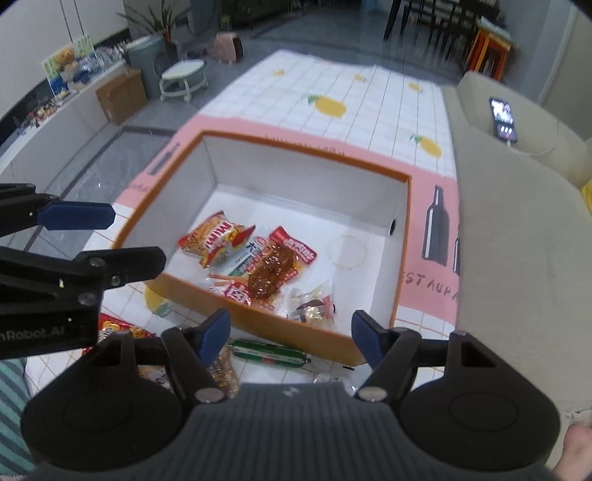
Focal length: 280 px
If I'm looking through this camera, how far away is the point at (398, 208)? Give it in centimetres. Tell me briefly.
The depth is 33.7 centimetres.
closest to cam between the point at (233, 429) and the point at (513, 137)? Tell me briefly.
The point at (233, 429) is nearer the lens.
Is it the case that the point at (122, 130) is closer to the camera than the point at (501, 308)?
Nope
Estimate the camera's range to the point at (58, 226). Give it in centimetres. Tell me briefly.
About 12.0 centimetres.
Distance of the point at (501, 308) relative to the point at (122, 130)? Give it in centimetres. Tell me briefly.
Approximately 176.1 centimetres.
